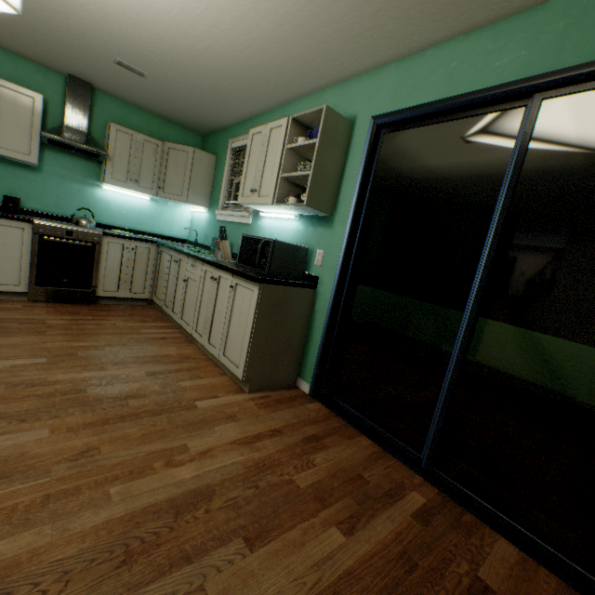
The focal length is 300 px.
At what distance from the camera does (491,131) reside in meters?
2.30

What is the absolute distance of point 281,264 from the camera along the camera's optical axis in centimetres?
235

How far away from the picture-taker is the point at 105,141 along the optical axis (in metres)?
3.68

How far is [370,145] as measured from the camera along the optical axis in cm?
212

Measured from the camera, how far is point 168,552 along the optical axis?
1044 millimetres

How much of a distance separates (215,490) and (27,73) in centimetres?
450

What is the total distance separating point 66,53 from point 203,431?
12.1ft

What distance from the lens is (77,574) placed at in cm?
93

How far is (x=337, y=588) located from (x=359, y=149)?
244cm

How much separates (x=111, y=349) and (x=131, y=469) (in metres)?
1.47

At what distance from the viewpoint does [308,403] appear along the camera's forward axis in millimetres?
2295

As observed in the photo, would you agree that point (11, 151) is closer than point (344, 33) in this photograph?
No

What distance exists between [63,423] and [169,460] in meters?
0.62

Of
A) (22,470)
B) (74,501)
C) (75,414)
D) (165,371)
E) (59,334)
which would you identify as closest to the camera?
(74,501)

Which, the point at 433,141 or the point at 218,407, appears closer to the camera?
the point at 218,407

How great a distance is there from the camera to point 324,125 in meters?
2.11

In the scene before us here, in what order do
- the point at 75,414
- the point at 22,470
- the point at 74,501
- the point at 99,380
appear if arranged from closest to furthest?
1. the point at 74,501
2. the point at 22,470
3. the point at 75,414
4. the point at 99,380

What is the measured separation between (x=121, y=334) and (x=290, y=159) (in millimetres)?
2264

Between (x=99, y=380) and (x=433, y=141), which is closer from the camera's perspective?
(x=99, y=380)

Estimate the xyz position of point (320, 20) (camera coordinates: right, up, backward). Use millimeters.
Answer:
(138, 1680, -1807)

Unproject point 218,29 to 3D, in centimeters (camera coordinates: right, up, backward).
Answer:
(-55, 186, -207)

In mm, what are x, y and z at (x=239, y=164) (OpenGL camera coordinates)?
(-741, 1702, -3795)

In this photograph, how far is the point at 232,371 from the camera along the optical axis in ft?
7.55
